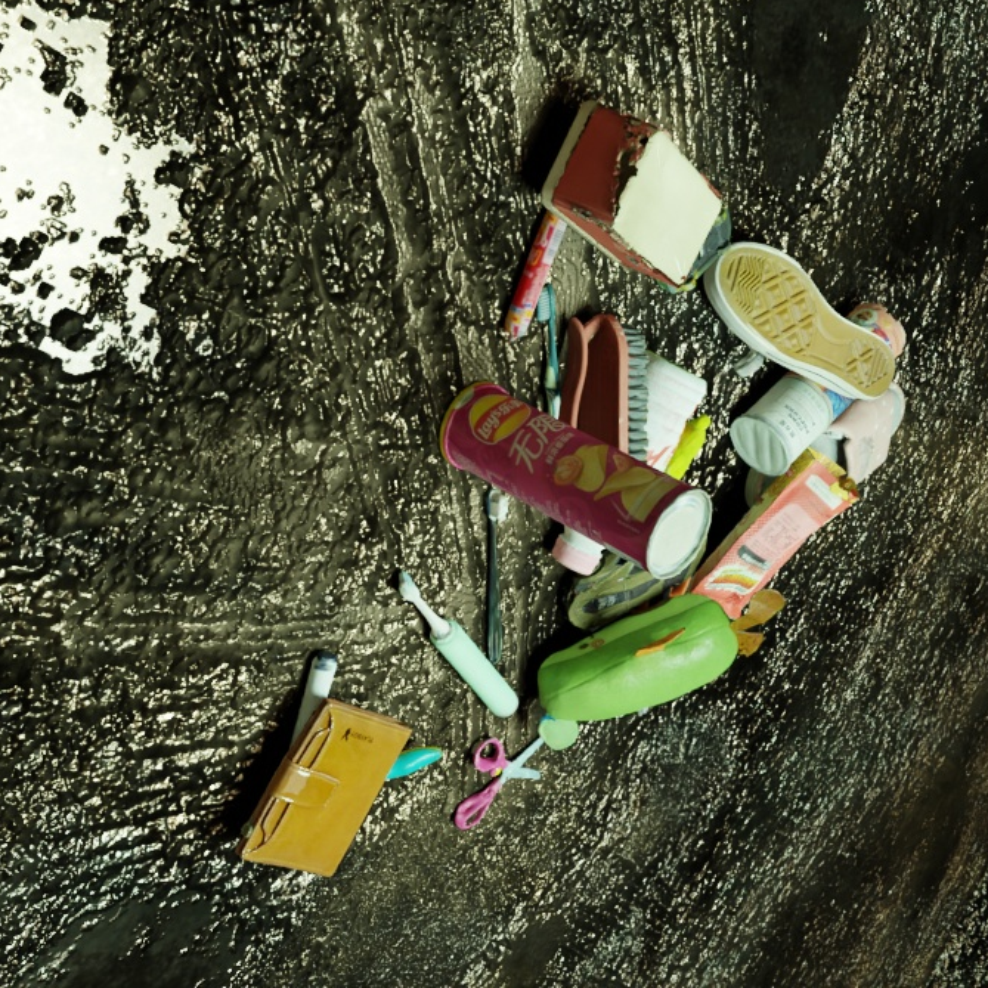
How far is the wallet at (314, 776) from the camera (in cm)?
102.5
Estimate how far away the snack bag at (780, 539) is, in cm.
140.2
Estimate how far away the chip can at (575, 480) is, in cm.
98.9
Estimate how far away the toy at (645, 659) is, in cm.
125.9
